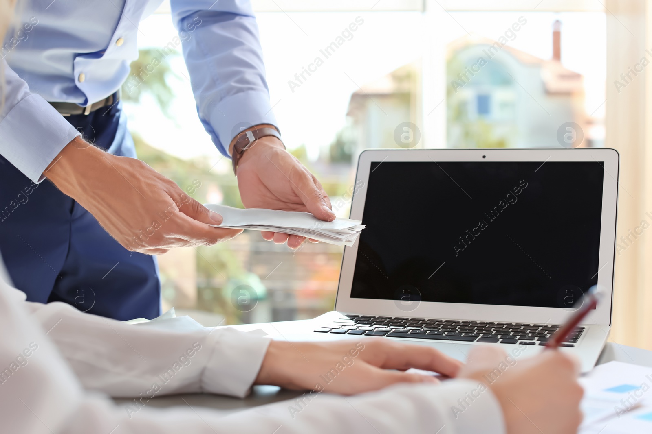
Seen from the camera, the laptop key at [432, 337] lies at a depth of 29.9 inches.
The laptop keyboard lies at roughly 31.0 inches from the camera.
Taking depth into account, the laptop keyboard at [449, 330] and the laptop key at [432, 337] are 1.5 inches apart.
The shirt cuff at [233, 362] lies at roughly 23.9 inches from the camera.
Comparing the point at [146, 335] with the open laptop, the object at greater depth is the open laptop.
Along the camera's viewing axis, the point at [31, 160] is 32.2 inches out.
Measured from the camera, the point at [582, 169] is 34.8 inches away.
